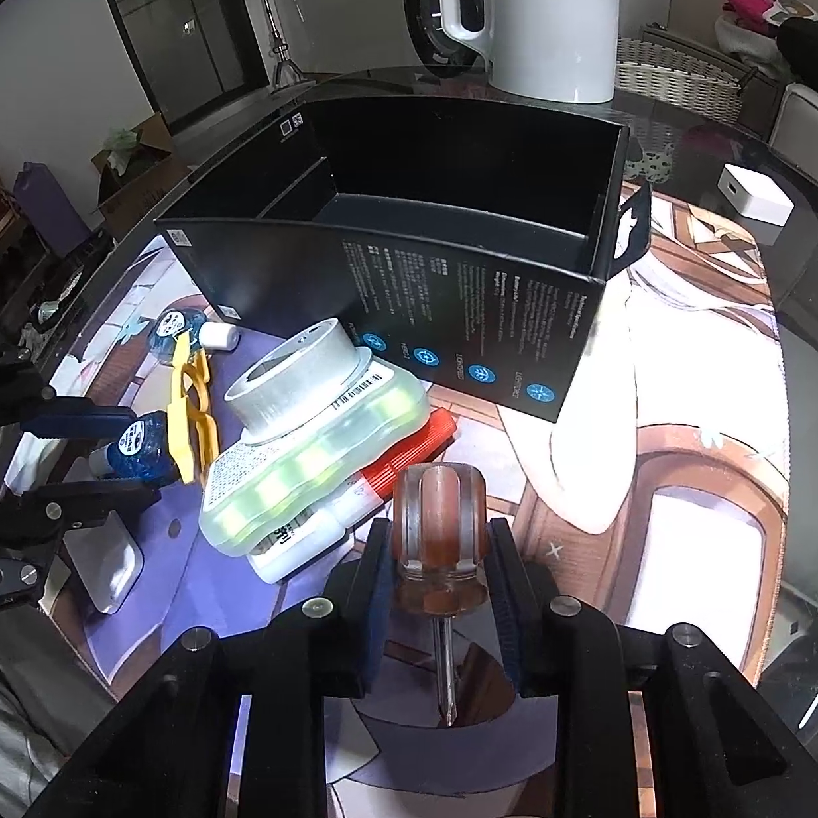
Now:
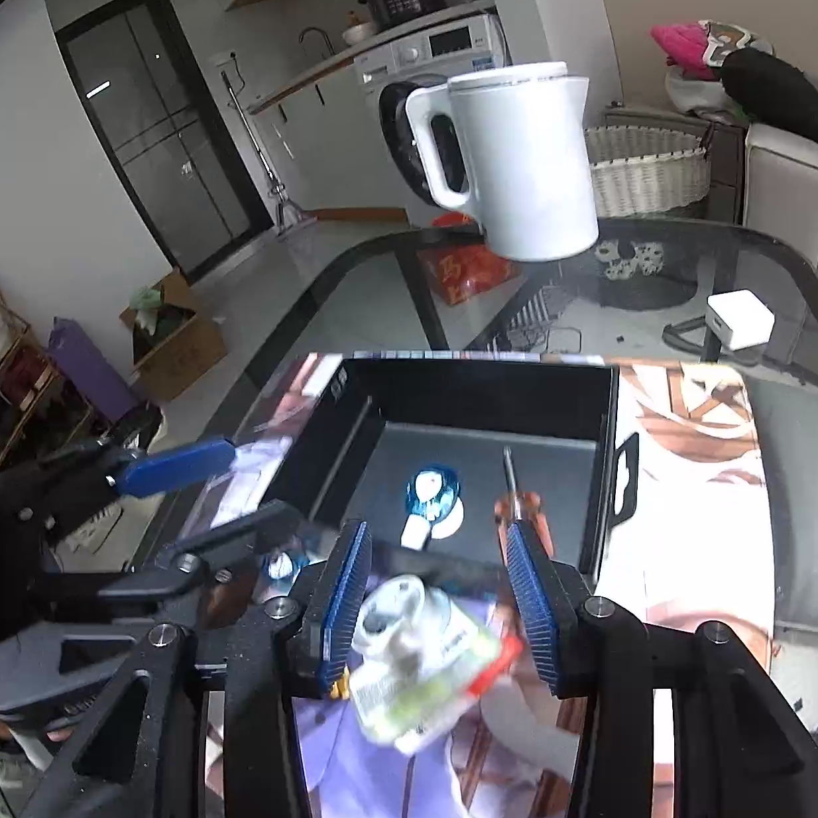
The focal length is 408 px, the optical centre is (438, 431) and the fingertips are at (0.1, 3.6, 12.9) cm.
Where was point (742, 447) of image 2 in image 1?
[754, 295]
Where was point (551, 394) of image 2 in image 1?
[545, 155]
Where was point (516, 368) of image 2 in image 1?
[506, 112]
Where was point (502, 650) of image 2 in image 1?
[427, 422]
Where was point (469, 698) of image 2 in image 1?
[369, 495]
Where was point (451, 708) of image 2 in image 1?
[340, 506]
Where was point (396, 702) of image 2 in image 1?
[255, 479]
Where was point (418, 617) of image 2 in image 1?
[322, 354]
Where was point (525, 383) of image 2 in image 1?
[515, 134]
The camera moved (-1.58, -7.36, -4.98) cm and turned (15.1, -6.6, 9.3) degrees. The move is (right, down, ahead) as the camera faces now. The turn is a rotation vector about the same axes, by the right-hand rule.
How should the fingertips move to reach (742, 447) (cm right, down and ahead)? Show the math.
Same point in image 1: (754, 295)
Lens distortion: too large to triangulate
Estimated depth: about 21.9 cm
Right of the camera: about 20.6 cm
Down from the camera: about 1.1 cm
Offset = (right, down, depth) - fingertips = (20.6, 1.1, 21.9) - (0.1, 3.6, 12.9) = (20.5, -2.5, 9.0) cm
Between the fingers? no
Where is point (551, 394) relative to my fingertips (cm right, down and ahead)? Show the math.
Same point in image 1: (545, 155)
Lens distortion: too large to triangulate
Estimated depth: about 23.0 cm
Right of the camera: about 6.5 cm
Down from the camera: about -2.2 cm
Offset = (right, down, depth) - fingertips = (6.5, -2.2, 23.0) - (0.1, 3.6, 12.9) = (6.4, -5.8, 10.1) cm
Between the fingers? no
